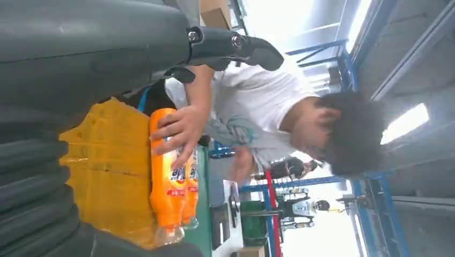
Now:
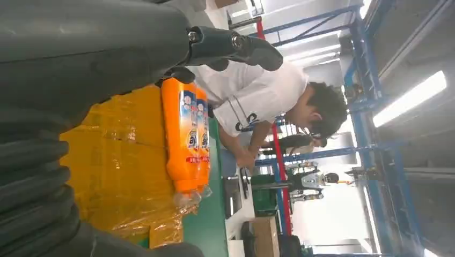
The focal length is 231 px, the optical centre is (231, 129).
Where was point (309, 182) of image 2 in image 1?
[300, 209]
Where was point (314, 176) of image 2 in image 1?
[305, 204]
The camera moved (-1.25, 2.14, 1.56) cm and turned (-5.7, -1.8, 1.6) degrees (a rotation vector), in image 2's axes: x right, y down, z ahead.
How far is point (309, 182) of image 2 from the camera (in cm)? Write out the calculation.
In image 1: (300, 209)
Lens distortion: small
Corrected for the turn = (300, 209) rotated by (5.7, 1.8, -1.6) degrees = (308, 183)
Parallax in x = 308 − 309 = -1 px, too small to triangulate
Depth ≈ 309.7 cm
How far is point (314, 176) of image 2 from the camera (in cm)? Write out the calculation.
In image 1: (305, 204)
Lens distortion: small
Corrected for the turn = (305, 204) rotated by (5.7, 1.8, -1.6) degrees = (313, 178)
Parallax in y = 178 − 176 = 2 px, too small to triangulate
Depth ≈ 307.6 cm
